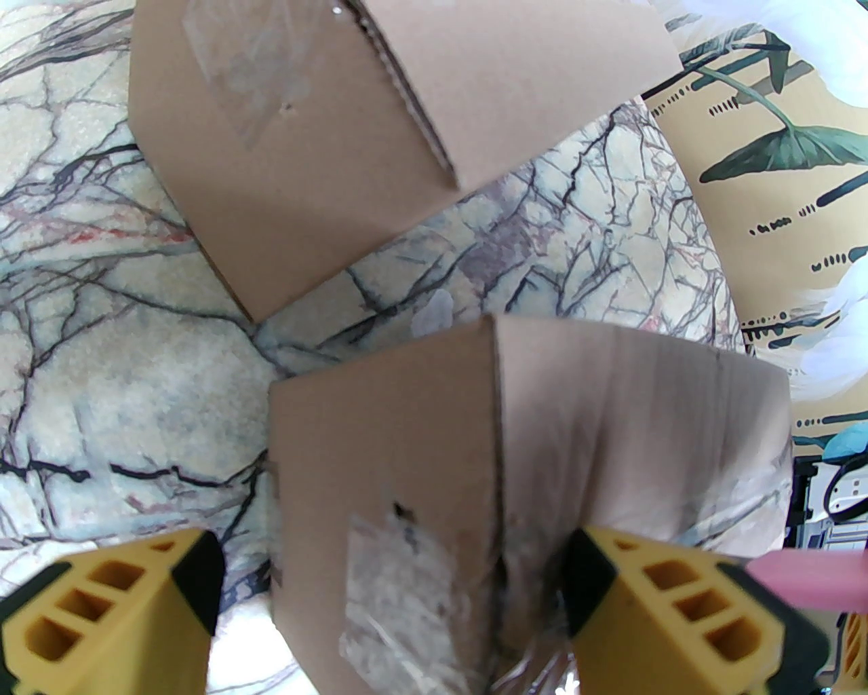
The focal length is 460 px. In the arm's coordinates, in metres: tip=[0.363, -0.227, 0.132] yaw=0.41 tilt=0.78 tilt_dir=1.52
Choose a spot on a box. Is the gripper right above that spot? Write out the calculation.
Box: at (441, 464)
Spot straight below the gripper: (291, 496)
Error right in the picture ≈ 0.010 m
Error up in the picture ≈ 0.018 m
Picture right, in the arm's axes = (cos(yaw), sin(yaw)) = (cos(0.41), sin(0.41)) = (0.917, 0.399)
Picture up, in the arm's axes = (-sin(yaw), cos(yaw)) = (-0.399, 0.917)
Move = error right × picture right + error up × picture up = 0.010 × (0.917, 0.399) + 0.018 × (-0.399, 0.917) = (0.002, 0.020) m
Target = tip + move = (0.363, -0.227) + (0.002, 0.020) = (0.365, -0.207) m
Length of the move = √(0.002² + 0.020²) = 0.02010 m
Lined up (within 0.02 m)? 0.02010 ≥ 0.02, so no
